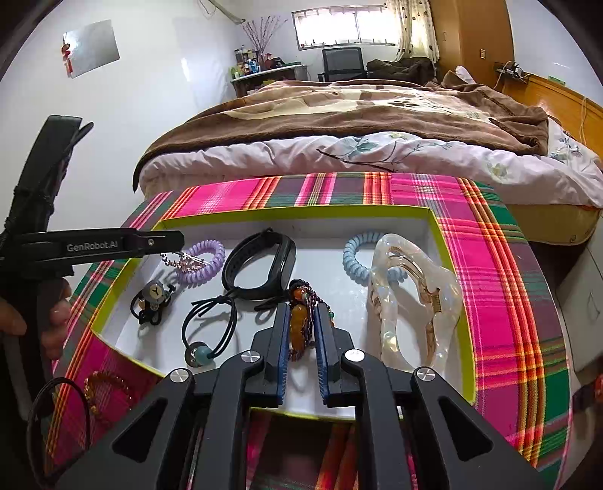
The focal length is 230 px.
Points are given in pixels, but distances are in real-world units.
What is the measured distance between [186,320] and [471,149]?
66.4 cm

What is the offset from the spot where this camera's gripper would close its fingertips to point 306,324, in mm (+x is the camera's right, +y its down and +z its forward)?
(3, 5, 1)

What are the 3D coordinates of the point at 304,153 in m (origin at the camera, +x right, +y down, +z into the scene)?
(0.011, -0.240, 0.521)

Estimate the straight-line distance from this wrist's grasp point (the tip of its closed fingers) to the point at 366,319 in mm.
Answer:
48

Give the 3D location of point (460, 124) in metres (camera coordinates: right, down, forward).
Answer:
(0.568, -0.455, 0.575)

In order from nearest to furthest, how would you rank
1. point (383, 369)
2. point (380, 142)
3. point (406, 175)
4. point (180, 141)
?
point (383, 369)
point (406, 175)
point (380, 142)
point (180, 141)

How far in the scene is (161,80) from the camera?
1139mm

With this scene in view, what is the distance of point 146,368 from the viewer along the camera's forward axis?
0.360 feet

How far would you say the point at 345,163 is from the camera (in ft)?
1.633

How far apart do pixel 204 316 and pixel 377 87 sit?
1.731 meters

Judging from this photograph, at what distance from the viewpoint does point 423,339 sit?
12.8 centimetres

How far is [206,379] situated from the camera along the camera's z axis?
0.066 meters

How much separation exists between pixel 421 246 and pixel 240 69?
275.8 centimetres

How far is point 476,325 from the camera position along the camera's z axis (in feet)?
0.408

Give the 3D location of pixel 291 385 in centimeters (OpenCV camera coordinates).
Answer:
(-0.5, 8.0, 12.5)

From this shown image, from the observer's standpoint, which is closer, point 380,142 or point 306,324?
point 306,324

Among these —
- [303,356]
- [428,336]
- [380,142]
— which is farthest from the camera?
[380,142]

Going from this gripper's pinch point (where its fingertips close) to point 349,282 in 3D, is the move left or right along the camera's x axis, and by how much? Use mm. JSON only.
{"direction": "right", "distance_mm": 36}

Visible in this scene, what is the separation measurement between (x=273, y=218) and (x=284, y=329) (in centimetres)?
12.7

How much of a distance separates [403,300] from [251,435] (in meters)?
0.135

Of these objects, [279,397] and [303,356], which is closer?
[279,397]

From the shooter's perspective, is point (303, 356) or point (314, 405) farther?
point (303, 356)

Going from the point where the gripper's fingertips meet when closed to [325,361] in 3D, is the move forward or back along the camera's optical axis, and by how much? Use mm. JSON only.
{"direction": "back", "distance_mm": 53}

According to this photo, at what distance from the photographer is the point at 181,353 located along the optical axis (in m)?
0.149

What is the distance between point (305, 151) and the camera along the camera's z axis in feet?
1.709

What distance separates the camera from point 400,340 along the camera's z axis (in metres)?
0.132

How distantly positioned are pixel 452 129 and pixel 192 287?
32.20 inches
